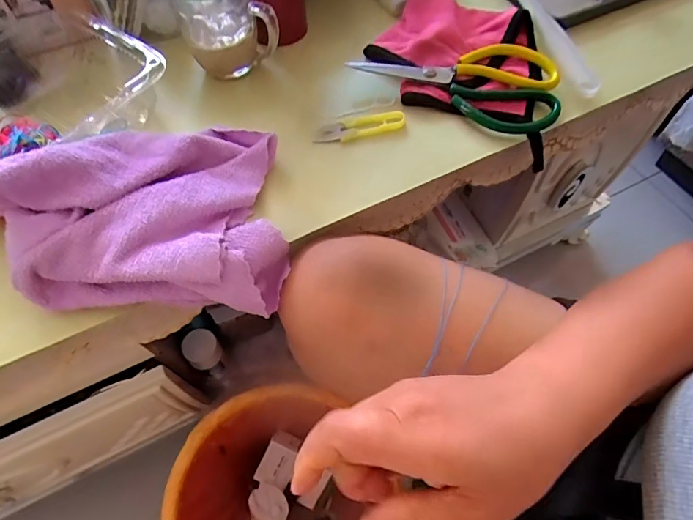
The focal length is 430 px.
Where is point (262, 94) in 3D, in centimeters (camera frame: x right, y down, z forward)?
(-9.5, -18.7, 48.4)

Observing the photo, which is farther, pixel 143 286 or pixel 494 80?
pixel 494 80

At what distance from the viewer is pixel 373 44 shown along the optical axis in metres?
0.47

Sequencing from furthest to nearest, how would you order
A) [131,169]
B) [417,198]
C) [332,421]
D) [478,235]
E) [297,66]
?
[478,235] > [297,66] > [417,198] > [131,169] > [332,421]

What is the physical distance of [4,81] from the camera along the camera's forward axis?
436 mm

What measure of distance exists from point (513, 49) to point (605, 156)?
284mm

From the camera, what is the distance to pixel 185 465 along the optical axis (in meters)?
0.48

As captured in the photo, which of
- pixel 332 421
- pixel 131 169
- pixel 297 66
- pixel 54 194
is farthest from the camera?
pixel 297 66

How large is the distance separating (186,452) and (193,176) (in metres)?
0.32

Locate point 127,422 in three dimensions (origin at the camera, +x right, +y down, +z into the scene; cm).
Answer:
(-26.9, 20.0, 52.7)

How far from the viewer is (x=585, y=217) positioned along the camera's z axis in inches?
32.67

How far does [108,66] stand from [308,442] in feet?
1.57

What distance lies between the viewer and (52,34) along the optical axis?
479 mm

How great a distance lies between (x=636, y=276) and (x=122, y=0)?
21.69 inches

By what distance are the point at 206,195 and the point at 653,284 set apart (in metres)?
0.35

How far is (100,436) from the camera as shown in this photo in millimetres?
527

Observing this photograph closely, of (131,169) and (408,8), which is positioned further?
(408,8)

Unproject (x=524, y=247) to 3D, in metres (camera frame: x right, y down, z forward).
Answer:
(0.328, -0.022, 0.792)

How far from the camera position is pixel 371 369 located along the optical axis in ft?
1.13

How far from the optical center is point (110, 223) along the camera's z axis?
1.063 ft

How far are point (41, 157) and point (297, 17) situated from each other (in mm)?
315

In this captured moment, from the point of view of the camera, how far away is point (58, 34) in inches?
19.00

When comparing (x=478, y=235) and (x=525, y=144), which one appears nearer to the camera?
(x=525, y=144)
